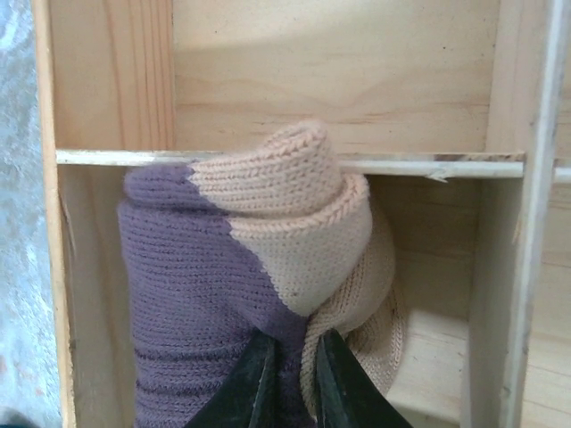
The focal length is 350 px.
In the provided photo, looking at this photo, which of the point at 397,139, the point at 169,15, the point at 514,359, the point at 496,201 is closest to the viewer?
the point at 514,359

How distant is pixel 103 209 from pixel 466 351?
0.121 meters

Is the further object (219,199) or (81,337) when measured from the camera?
(81,337)

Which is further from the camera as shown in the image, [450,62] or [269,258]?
[450,62]

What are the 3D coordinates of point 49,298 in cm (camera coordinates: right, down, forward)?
(-12.3, 4.3, 17.8)

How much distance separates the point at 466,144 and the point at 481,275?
0.127 ft

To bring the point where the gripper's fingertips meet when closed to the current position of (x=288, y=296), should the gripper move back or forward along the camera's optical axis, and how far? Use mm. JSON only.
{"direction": "back", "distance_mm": 19}

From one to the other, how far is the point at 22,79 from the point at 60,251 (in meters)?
0.123

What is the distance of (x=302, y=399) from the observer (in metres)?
0.081

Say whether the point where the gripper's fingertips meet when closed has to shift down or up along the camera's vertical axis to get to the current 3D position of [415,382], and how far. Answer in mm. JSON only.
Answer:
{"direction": "down", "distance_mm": 21}

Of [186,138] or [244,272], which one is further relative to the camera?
[186,138]

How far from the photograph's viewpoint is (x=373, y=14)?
10.4 cm

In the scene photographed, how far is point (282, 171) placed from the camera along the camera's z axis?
66 mm

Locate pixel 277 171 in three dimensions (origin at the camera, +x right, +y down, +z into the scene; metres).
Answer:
(-0.002, -0.008, 0.066)

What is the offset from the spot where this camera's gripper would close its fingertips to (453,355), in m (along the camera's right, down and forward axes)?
(0.051, 0.011, 0.017)

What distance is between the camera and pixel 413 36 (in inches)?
3.97

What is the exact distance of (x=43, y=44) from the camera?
3.49 inches

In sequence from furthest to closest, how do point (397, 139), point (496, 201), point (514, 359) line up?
point (397, 139) > point (496, 201) > point (514, 359)

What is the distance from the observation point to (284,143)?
0.066 meters

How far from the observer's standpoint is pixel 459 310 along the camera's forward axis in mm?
112

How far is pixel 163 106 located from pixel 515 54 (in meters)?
0.109

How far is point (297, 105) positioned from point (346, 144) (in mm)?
21

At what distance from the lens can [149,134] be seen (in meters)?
0.123

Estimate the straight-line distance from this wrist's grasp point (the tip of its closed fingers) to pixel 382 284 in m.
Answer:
0.028

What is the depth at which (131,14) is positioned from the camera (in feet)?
0.370

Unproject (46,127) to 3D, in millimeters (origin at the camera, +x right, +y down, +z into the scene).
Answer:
(-64, -23, 91)

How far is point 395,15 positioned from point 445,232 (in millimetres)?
67
